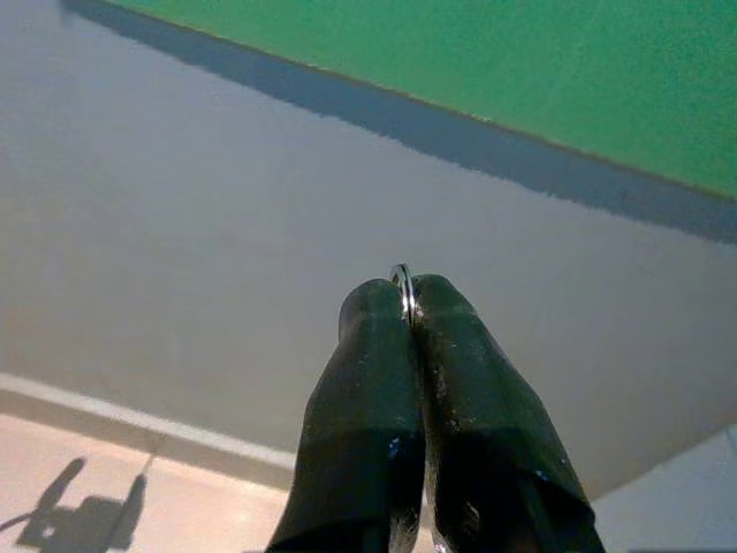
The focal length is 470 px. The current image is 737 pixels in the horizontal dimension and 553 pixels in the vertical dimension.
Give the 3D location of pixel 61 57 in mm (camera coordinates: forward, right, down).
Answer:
(305, -202, -140)

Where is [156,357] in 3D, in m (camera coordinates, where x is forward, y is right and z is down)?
(0.575, -0.263, 0.107)

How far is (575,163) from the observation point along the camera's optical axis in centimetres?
25.8

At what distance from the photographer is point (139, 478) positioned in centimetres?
69.8

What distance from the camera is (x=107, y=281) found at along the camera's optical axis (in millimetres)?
478

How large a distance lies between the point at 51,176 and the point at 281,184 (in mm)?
217

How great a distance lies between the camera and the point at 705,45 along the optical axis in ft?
0.668

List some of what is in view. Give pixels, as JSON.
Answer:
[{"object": "thin silver key ring", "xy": [402, 280]}]

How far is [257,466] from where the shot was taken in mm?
699

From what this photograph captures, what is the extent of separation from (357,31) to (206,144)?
0.456ft

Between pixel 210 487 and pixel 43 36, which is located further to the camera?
pixel 210 487

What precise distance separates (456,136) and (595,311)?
0.553ft

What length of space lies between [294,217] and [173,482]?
1.842 feet

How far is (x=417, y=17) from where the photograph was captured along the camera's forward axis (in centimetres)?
22.6

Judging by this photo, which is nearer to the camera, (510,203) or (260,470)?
(510,203)

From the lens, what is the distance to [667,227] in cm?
27.1

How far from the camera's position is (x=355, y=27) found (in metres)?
0.237

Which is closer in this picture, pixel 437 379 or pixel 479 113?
pixel 437 379
